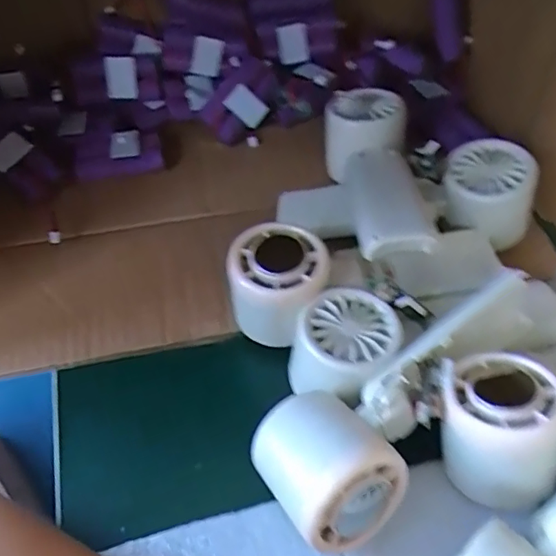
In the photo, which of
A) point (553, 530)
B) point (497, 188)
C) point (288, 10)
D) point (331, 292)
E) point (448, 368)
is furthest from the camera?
point (288, 10)

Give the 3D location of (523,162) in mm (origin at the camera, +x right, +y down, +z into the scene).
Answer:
(150, -71, 337)

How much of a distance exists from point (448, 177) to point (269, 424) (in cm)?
19.4

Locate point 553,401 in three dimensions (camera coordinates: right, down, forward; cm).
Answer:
(12.7, 5.7, 25.3)

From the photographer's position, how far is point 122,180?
42.1 cm

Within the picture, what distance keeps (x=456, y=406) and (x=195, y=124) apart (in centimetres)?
30.4

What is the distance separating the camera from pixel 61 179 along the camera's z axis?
0.412 meters

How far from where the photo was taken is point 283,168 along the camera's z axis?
16.71 inches

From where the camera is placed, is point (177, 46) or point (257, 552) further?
point (177, 46)

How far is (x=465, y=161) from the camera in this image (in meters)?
0.357

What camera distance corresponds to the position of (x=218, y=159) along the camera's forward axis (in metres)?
0.442

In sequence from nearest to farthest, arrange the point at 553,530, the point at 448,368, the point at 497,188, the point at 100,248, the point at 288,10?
the point at 553,530, the point at 448,368, the point at 497,188, the point at 100,248, the point at 288,10

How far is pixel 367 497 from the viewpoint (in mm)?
275

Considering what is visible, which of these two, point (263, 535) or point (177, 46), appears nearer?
point (263, 535)

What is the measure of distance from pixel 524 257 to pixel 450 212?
0.066 metres

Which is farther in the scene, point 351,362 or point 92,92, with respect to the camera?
point 92,92

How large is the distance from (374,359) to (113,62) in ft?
1.016

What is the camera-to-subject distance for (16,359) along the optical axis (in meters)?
0.338

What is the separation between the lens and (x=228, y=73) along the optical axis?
0.442 metres

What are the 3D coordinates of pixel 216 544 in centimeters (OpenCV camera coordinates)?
(-3.0, 13.0, 26.8)

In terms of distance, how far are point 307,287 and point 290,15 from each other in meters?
0.252

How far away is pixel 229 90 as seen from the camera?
0.437 meters

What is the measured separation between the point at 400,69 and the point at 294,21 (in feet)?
0.317
